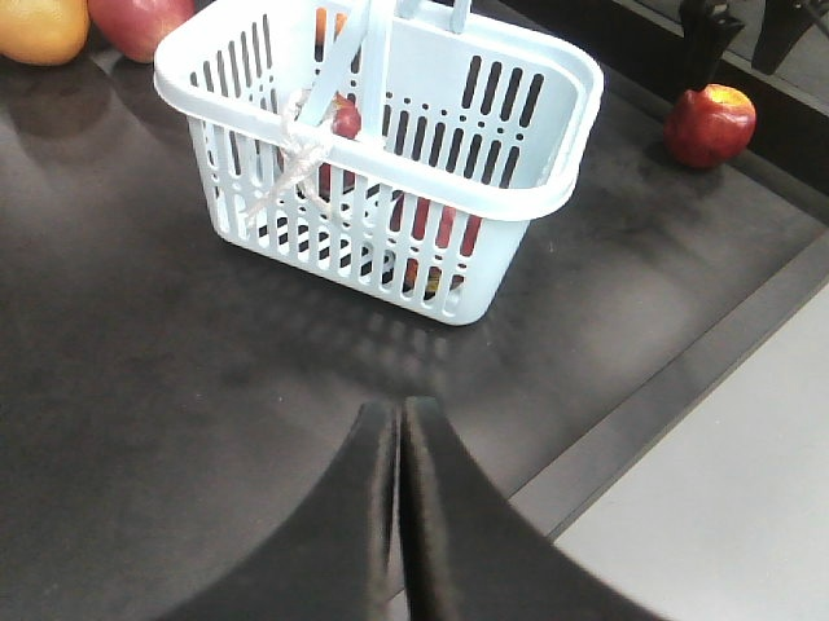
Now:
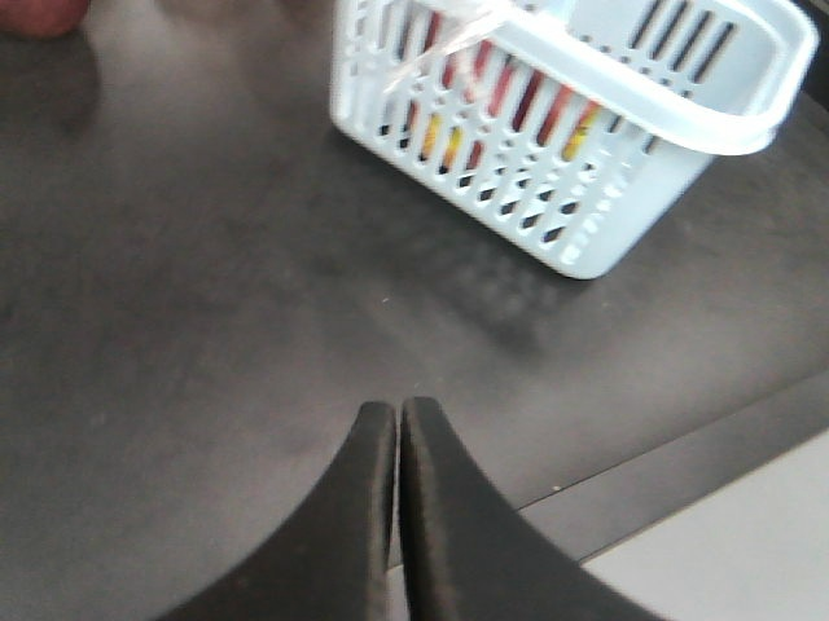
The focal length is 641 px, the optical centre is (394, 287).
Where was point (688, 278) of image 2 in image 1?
[559, 297]
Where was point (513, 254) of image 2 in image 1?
[403, 316]
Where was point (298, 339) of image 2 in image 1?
[221, 457]
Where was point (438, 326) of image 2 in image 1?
[346, 407]
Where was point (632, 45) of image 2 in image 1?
[467, 105]
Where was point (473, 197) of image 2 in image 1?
[356, 275]
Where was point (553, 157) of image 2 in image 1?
[408, 237]
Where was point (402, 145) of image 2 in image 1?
[282, 241]
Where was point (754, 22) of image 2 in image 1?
[554, 70]
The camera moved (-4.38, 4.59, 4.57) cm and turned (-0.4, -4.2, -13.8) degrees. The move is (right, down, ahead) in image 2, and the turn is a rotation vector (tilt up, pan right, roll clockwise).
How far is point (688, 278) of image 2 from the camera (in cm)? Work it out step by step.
Match in image 1: (559, 297)
Lens distortion: small
Without the rotation = (559, 297) rotated by (0.4, 4.2, 13.8) degrees = (603, 338)
Shift in x = 603 - 688 = -85 px
Pixels from centre = 603 - 394 = 209 px
Depth = (focal length * move right - pixels from centre * move ahead) / shift = (641 * (-4.38) - 209 * 4.57) / (-85) = (-2807.58 - 955.13) / (-85) = -3762.71 / (-85) = 44.3 cm
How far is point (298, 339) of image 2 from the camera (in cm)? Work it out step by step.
Match in image 1: (221, 457)
Lens distortion: small
Without the rotation = (221, 457) rotated by (0.4, 4.2, 13.8) degrees = (236, 409)
Shift in y = 409 - 339 = 70 px
Pixels from centre = 409 - 287 = 122 px
Depth = (focal length * move down - pixels from centre * move ahead) / shift = (641 * 4.59 - 122 * 4.57) / 70 = (2942.19 - 557.54) / 70 = 2384.65 / 70 = 34.1 cm
